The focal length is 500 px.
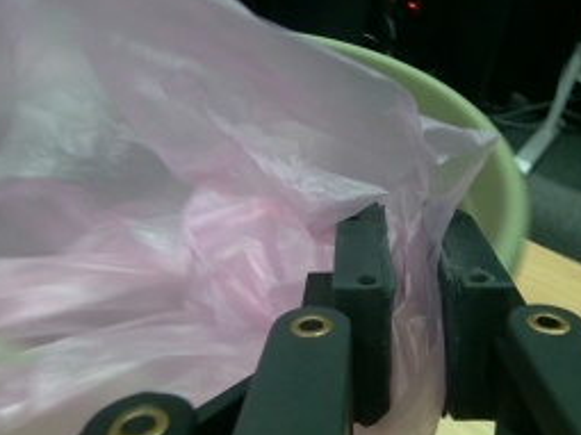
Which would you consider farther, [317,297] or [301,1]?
[301,1]

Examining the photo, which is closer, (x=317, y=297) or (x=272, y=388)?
(x=272, y=388)

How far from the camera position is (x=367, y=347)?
75 millimetres

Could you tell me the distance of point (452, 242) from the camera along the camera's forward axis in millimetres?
86

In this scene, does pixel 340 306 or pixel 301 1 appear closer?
pixel 340 306

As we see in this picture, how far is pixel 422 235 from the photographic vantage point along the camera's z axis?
9.2 cm

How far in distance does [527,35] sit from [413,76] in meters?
1.607

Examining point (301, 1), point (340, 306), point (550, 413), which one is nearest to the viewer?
point (550, 413)

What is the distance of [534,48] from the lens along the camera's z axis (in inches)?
65.01

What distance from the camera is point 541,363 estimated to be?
0.057 metres

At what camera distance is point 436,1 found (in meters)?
1.825

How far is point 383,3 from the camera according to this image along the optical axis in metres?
1.798

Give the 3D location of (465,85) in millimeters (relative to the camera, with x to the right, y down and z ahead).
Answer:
(635, -480, 1719)

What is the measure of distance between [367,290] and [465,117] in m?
0.164

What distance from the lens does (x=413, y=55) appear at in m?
2.021

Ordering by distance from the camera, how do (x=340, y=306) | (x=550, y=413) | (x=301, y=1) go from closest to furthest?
1. (x=550, y=413)
2. (x=340, y=306)
3. (x=301, y=1)

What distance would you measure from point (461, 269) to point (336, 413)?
3.4 centimetres

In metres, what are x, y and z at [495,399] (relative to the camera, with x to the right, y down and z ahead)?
(0.031, 0.028, 0.072)

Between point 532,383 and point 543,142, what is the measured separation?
74.90 inches

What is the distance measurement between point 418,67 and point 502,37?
1.855 feet

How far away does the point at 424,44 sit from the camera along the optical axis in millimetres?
1976

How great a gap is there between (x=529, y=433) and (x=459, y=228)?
39mm

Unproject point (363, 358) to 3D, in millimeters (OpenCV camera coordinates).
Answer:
(11, 22, 76)
